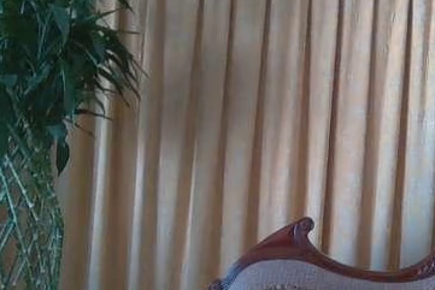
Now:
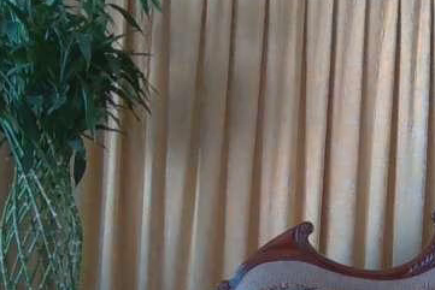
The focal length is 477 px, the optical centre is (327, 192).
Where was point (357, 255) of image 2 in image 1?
[362, 255]
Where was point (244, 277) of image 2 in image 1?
[237, 277]
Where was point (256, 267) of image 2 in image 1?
[250, 266]
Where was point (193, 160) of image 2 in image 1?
[188, 150]
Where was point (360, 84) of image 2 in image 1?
[368, 71]
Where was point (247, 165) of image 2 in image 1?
[246, 156]
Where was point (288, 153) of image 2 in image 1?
[290, 144]
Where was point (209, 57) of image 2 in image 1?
[206, 40]
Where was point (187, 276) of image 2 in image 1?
[181, 273]
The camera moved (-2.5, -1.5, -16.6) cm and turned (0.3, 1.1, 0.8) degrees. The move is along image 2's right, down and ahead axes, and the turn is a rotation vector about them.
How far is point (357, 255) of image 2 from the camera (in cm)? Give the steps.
In image 1: (362, 255)
Lens distortion: small
Corrected for the turn = (362, 255) rotated by (-0.3, -1.1, -0.8) degrees = (354, 257)
Disparity in x = 354 − 357 = -3 px, too small to triangulate
Depth ≈ 248.0 cm
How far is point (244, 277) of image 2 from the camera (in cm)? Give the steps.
In image 1: (237, 277)
Lens distortion: small
Corrected for the turn = (237, 277) rotated by (-0.3, -1.1, -0.8) degrees = (229, 281)
Disparity in x = 229 − 244 = -15 px
Pixels from centre = 229 − 327 = -98 px
Depth = (focal length × move right − pixels from centre × move ahead) / disparity = (477 × (-2.5) − (-98) × (-16.6)) / (-15) = (-1192.5 − 1626.8) / (-15) = -2819.3 / (-15) = 188.0 cm
